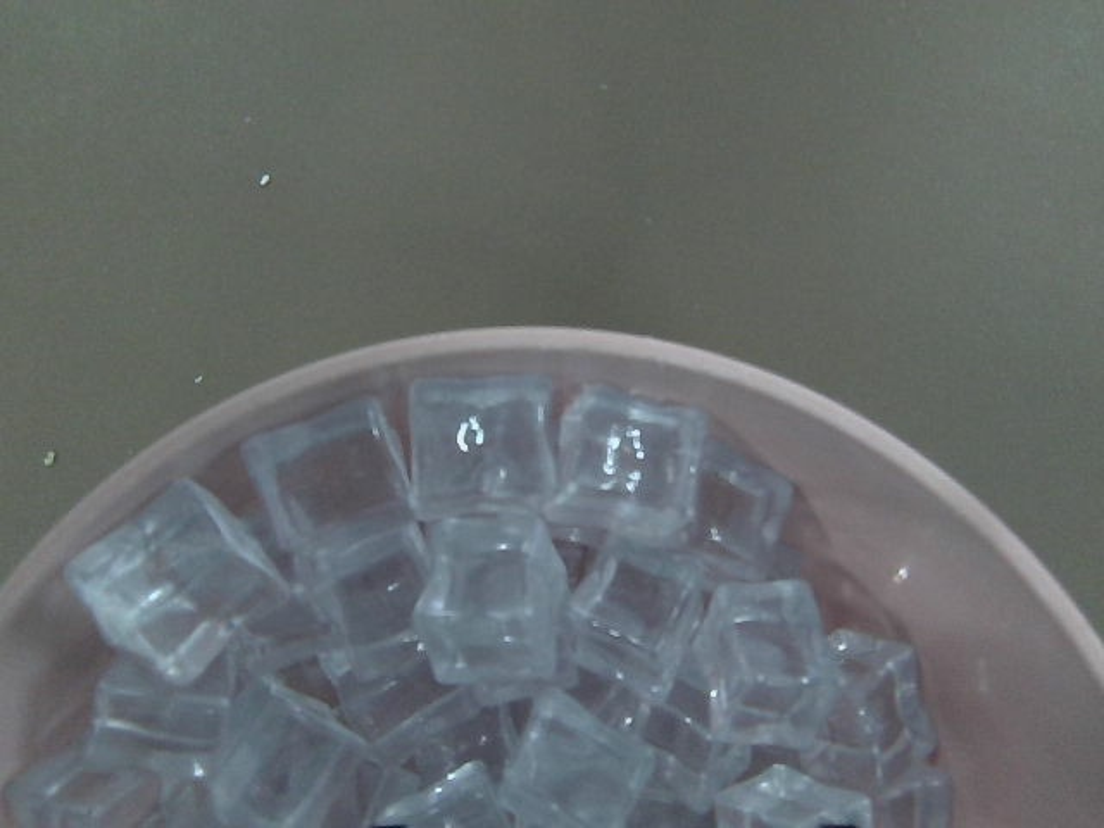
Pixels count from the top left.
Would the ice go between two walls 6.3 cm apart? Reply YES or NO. YES.
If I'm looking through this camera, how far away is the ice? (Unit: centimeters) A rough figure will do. About 14 cm.
